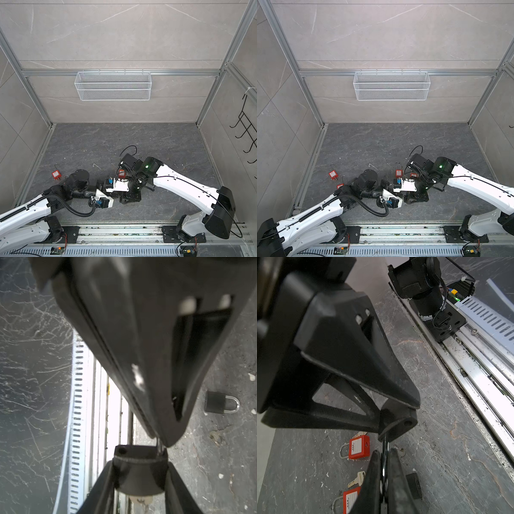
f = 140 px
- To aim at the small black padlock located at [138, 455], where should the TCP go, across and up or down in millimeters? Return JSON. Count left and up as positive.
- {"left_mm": 0, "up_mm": 15}
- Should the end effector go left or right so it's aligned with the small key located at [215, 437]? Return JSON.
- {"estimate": "right"}
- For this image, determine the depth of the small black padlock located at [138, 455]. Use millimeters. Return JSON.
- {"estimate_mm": 84}
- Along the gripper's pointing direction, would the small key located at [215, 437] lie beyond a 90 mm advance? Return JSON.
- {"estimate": true}
